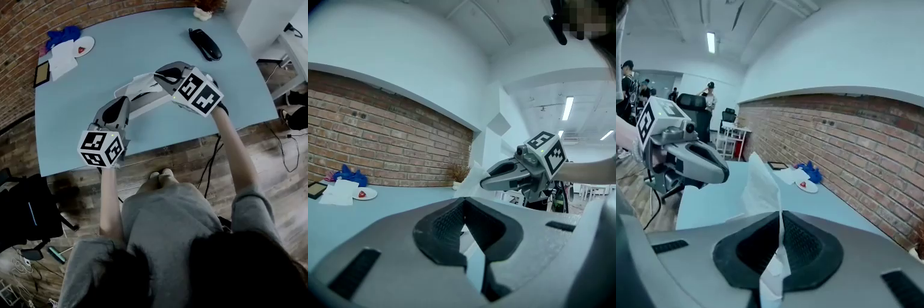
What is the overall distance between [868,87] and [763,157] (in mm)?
1448

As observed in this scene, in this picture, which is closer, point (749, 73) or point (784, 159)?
point (784, 159)

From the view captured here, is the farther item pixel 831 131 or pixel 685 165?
pixel 831 131

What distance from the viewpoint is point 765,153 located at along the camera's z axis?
1.572 m

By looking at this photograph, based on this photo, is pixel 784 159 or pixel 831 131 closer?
pixel 831 131

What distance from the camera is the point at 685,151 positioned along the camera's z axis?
0.472 ft

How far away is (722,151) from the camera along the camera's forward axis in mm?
2679

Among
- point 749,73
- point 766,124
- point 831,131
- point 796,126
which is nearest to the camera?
point 831,131

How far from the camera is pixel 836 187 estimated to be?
0.607m

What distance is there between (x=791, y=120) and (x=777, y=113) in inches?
14.92

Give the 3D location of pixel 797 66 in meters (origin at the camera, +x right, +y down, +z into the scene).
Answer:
(0.271, -0.938, 0.925)

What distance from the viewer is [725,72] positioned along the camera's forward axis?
360.2 cm

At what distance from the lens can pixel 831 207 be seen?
46.0 centimetres

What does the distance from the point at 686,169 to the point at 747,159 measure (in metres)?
2.274

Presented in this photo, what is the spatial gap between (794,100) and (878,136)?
93.2 cm

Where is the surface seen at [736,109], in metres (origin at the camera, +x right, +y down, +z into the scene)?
(-1.418, -1.835, 4.223)

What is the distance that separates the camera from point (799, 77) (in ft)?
2.899

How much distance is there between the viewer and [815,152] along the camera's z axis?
0.800m

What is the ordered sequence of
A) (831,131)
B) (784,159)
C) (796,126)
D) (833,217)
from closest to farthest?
(833,217), (831,131), (796,126), (784,159)

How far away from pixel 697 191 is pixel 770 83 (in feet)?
5.481

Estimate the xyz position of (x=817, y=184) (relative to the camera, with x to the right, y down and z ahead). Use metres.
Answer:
(0.334, 0.218, 0.680)

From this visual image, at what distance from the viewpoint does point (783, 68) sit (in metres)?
1.190

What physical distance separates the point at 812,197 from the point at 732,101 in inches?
182.31
